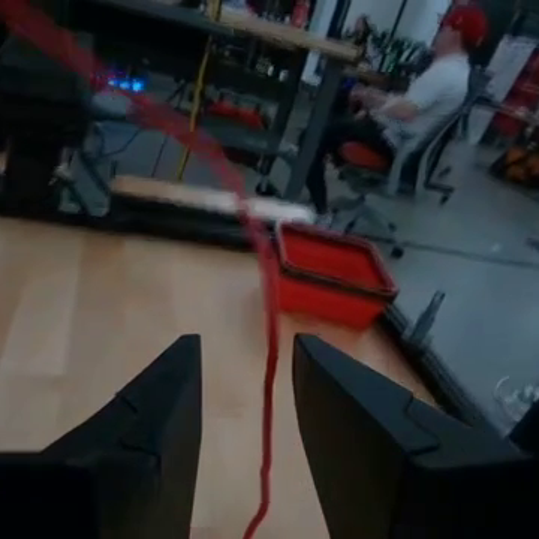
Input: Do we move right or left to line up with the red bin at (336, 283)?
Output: right
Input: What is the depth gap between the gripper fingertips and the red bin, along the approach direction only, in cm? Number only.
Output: 31.4
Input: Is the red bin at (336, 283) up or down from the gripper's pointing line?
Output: down
